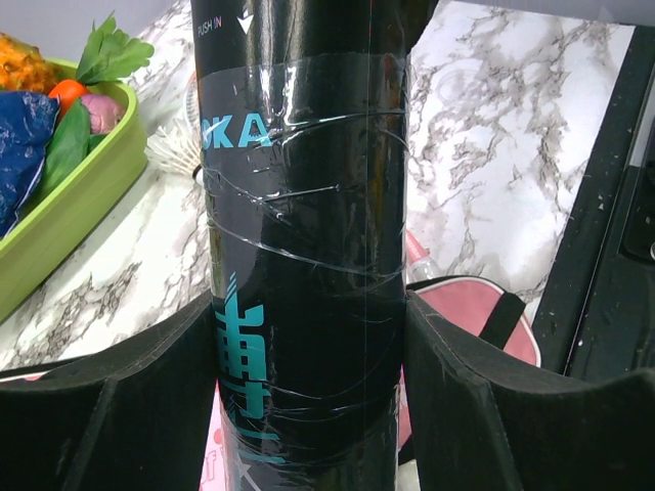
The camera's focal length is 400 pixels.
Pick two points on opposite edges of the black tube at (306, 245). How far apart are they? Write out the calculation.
Real size ≈ 5.4 cm
Opposite edges: (212, 245), (402, 245)
Apparent size = 402 − 212 = 190 px
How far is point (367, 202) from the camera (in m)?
0.10
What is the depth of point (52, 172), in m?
0.41
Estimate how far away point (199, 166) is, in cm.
45.2
